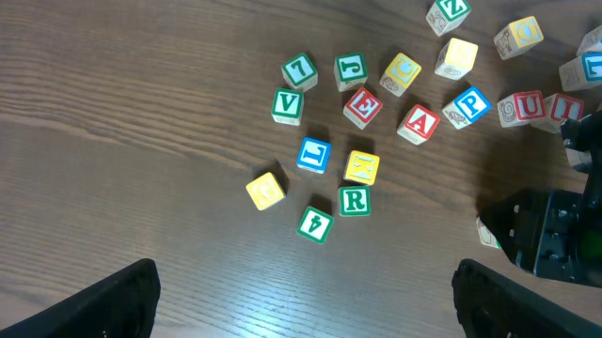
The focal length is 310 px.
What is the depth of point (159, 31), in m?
0.374
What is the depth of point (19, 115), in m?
0.368
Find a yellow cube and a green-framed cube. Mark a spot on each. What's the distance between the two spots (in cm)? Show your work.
Yellow cube: pixel (362, 162), depth ≈ 31.7 cm
Green-framed cube: pixel (287, 104), depth ≈ 32.6 cm
Offset in the image plane ≈ 10.0 cm
Depth offset = 32.6 - 31.7 = 0.9 cm
Straight-line distance = √(offset in the image plane² + depth offset²) = √(10.0² + 0.9²) = 10.0 cm
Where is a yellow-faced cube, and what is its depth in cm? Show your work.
Position in the image: (264, 189)
Opposite edges: (257, 178), (273, 204)
Size in pixels = √((273 - 257)² + (204 - 178)²) = 31 px
Physical size ≈ 3.1 cm
Depth = focal length · physical size / size in pixels = 310 · 3.1 / 31 = 31.0 cm
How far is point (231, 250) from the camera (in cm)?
34.2
